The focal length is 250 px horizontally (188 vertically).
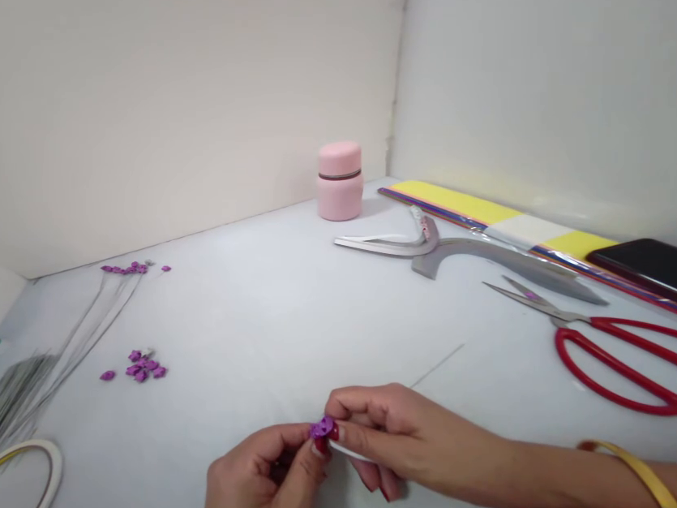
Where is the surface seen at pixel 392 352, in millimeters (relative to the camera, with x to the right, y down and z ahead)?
(48, 132, 292)

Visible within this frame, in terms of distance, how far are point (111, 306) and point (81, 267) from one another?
0.577 ft

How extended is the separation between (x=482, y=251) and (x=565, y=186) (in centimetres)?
17.0

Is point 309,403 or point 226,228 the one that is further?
point 226,228

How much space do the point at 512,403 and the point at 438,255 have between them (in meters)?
0.217

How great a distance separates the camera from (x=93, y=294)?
0.310m

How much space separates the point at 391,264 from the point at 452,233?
117 millimetres

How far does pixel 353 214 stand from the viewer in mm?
492

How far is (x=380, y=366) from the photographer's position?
27.8 centimetres

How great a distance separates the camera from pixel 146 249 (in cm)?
40.8

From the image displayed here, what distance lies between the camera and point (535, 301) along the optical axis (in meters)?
0.365

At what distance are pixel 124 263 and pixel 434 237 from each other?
51.9 cm

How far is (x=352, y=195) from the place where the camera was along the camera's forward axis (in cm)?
46.8

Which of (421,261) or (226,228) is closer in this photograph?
(421,261)

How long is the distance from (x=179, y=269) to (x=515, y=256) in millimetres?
482

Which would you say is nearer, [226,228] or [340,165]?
[340,165]

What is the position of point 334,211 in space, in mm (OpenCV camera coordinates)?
(-12, -103, 477)

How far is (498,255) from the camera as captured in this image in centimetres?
42.3

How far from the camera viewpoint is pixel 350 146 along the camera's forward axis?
399 mm

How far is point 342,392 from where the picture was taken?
0.208 meters

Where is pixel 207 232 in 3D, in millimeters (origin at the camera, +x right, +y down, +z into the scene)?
(-264, -59, 465)
